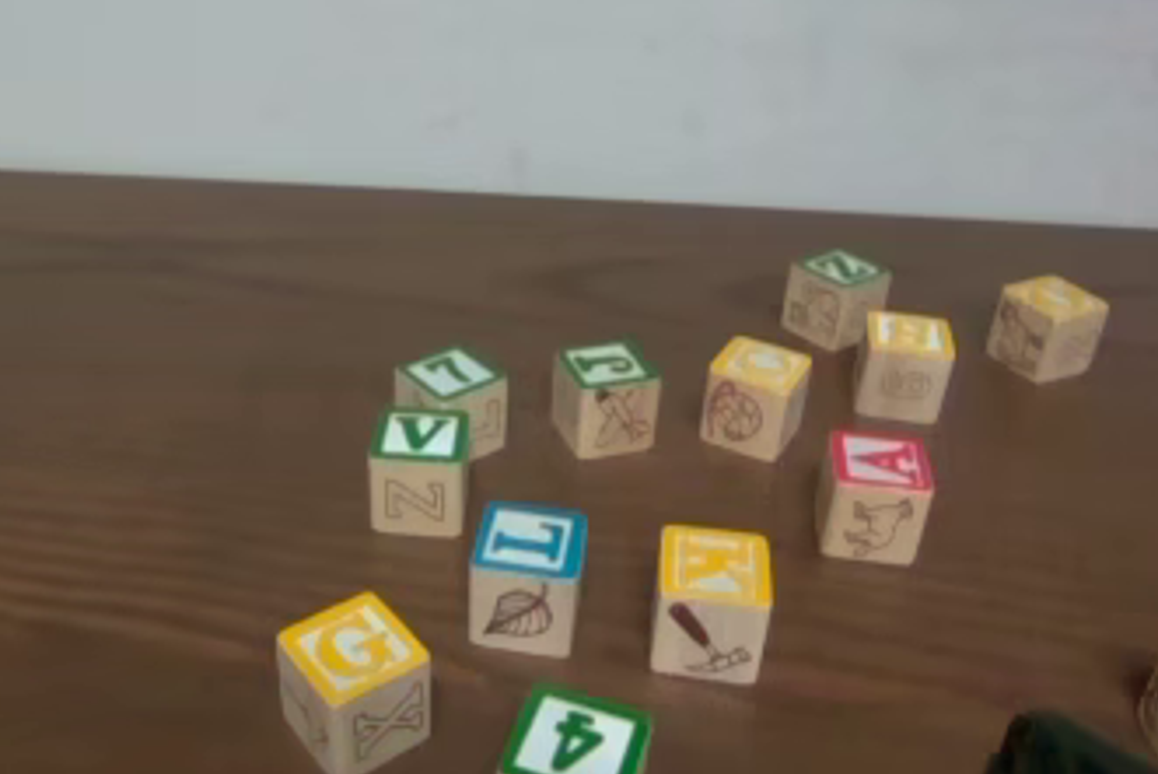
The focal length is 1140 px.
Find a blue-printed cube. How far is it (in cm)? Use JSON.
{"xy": [533, 537], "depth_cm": 32.7}
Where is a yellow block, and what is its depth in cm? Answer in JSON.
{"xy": [711, 562], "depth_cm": 31.8}
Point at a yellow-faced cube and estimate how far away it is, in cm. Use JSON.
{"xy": [757, 372], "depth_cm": 40.1}
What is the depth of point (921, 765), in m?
0.295
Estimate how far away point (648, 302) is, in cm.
51.5
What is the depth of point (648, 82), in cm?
58.1
